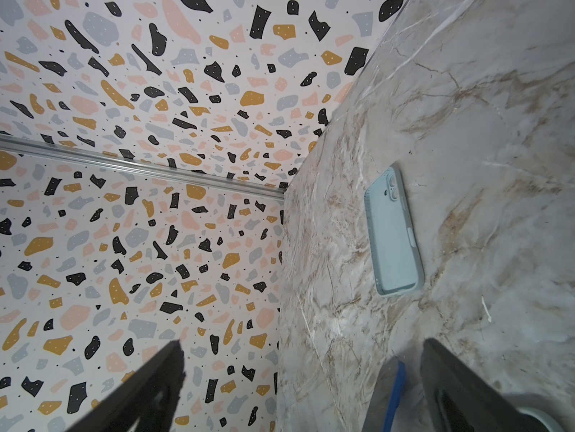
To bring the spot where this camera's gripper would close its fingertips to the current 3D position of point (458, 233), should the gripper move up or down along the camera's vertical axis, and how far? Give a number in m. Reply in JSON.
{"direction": "up", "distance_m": 0.035}

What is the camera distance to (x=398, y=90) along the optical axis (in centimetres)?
33.2

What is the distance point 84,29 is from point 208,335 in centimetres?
71.3

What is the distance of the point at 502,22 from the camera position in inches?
7.93

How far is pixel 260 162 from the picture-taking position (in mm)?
783

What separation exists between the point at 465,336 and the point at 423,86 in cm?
26.0

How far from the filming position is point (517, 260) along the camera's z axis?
0.557ft

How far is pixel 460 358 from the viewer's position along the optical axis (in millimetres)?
202

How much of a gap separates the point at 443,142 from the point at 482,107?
4.3 cm

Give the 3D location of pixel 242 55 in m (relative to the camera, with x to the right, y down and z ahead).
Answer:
(-0.086, -0.295, 0.482)

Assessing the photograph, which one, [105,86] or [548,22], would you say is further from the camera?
[105,86]

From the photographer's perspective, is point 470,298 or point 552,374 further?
point 470,298

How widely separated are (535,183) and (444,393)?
0.17 metres

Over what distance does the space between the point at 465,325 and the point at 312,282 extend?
0.35 meters

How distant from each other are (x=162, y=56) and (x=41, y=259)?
1.987 ft

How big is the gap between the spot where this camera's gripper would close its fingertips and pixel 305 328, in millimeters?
481

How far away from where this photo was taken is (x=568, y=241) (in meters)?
0.14

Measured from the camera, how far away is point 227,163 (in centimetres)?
80.1

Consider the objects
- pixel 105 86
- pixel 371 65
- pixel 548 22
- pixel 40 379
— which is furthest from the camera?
pixel 40 379

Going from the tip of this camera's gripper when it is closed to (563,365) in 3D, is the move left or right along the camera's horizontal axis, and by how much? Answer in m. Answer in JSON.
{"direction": "right", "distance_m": 0.166}

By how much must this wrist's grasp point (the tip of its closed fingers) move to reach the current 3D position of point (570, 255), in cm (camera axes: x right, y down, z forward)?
(17.4, -2.7, 4.8)

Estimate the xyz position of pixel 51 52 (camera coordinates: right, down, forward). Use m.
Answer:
(-0.462, -0.301, 0.505)

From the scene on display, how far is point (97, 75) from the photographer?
0.54 metres

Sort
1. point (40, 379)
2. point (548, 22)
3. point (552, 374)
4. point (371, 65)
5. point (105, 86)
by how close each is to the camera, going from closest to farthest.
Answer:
point (552, 374) → point (548, 22) → point (371, 65) → point (105, 86) → point (40, 379)

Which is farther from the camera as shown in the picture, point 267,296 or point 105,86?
point 267,296

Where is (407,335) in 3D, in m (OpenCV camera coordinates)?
(0.134, 0.123, 0.260)

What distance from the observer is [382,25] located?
408 mm
